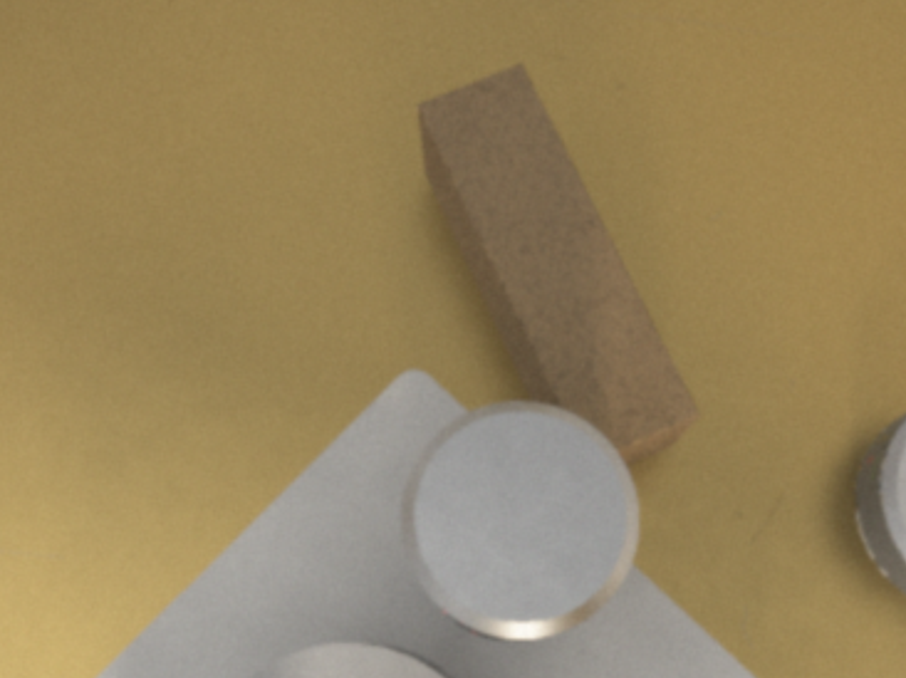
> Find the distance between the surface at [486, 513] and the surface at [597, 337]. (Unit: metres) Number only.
0.104
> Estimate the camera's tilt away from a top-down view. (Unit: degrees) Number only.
18
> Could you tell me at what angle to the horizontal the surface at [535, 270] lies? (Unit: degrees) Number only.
0
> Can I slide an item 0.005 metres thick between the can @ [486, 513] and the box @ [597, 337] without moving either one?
no
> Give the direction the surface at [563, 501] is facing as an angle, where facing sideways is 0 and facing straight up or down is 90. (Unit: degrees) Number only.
90
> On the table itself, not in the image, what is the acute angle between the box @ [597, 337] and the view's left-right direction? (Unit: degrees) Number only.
67
